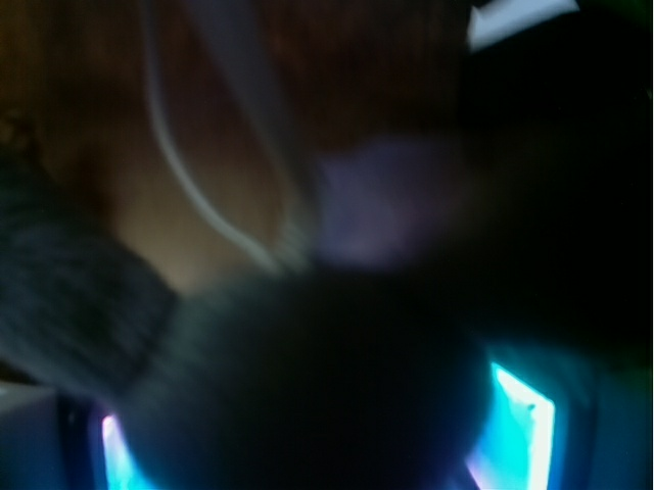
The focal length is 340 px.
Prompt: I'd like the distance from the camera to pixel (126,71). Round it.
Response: 7 cm

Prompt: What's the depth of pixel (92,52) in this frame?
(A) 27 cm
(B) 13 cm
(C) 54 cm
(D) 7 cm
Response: (D)

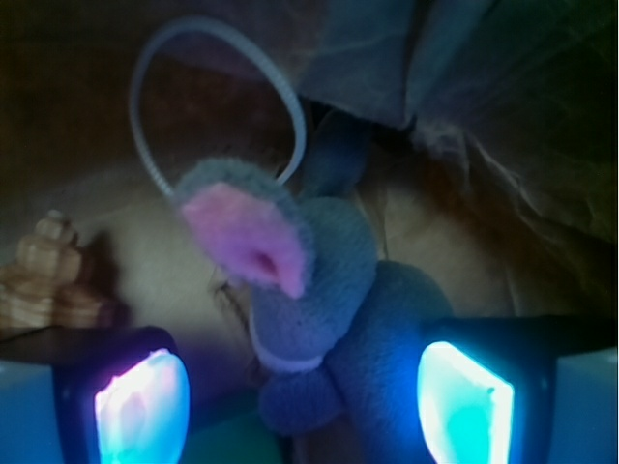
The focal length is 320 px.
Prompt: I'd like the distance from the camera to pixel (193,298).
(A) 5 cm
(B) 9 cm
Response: (B)

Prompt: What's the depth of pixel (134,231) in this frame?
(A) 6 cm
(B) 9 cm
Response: (B)

